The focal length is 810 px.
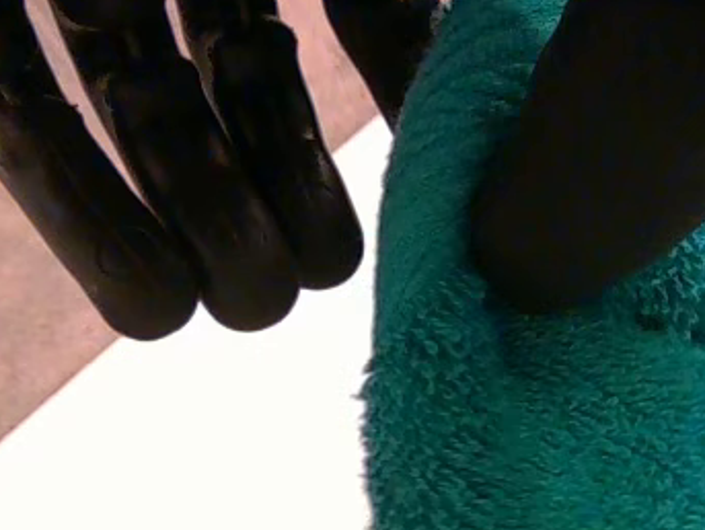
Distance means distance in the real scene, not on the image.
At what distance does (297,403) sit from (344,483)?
0.087m

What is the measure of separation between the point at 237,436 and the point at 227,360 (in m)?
0.086

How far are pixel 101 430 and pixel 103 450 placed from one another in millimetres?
24

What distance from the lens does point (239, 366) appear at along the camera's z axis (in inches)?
22.16

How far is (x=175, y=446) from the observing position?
1.713 feet

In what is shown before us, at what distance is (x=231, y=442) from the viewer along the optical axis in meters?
0.500

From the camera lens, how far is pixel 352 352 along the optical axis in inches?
20.35

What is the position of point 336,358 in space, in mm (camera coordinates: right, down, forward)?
(-11, 61, 521)

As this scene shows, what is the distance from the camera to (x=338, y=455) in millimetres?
447

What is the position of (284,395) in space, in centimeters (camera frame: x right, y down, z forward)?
(-4.4, 8.4, 51.3)

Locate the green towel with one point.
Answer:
[646,516]

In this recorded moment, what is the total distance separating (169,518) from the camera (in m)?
0.469

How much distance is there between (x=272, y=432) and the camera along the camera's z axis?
49.0cm

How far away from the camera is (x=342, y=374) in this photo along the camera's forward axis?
50.3cm
